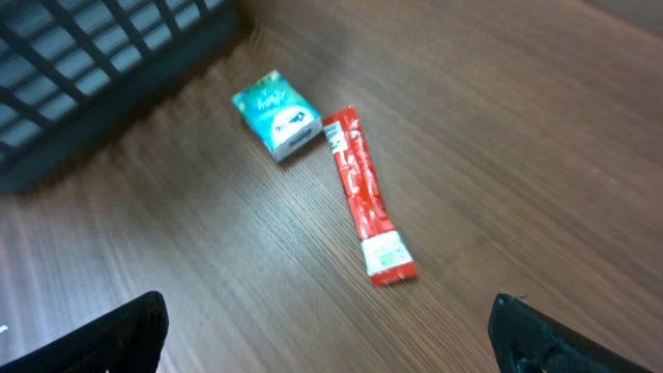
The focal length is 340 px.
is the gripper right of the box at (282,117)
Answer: yes
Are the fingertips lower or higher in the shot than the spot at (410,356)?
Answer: higher
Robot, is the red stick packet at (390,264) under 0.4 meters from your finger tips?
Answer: yes
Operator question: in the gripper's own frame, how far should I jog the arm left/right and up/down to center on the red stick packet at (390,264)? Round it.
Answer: right 0.04 meters, down 0.08 meters
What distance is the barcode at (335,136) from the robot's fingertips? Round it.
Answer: 0.22 meters
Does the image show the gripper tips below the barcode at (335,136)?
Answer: yes
